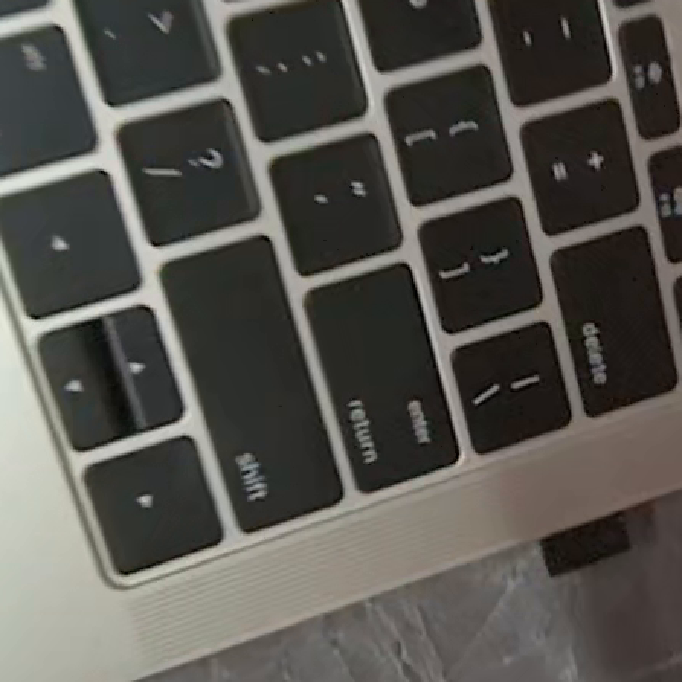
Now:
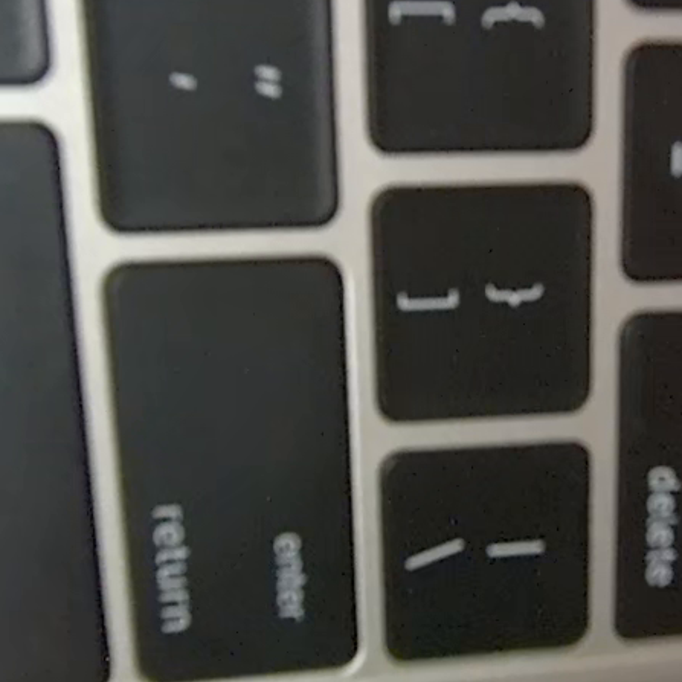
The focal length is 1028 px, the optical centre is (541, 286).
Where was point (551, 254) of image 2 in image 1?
[507, 233]
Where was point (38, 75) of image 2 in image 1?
[256, 213]
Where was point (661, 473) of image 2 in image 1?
[587, 327]
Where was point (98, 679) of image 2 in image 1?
[338, 496]
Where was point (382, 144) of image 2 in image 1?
[416, 202]
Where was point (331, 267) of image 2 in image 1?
[405, 267]
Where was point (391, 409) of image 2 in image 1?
[449, 327]
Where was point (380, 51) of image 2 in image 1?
[405, 160]
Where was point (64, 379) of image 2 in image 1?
[294, 351]
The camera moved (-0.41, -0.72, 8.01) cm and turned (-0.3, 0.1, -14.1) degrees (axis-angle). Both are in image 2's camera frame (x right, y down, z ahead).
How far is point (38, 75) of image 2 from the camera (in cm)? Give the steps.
Same point in image 1: (256, 213)
Lens distortion: small, but non-square pixels can throw off triangulation
Estimated depth ≈ 6.9 cm
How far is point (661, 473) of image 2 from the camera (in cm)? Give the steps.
Same point in image 1: (587, 327)
Lens distortion: small, but non-square pixels can throw off triangulation
Estimated depth ≈ 8.3 cm
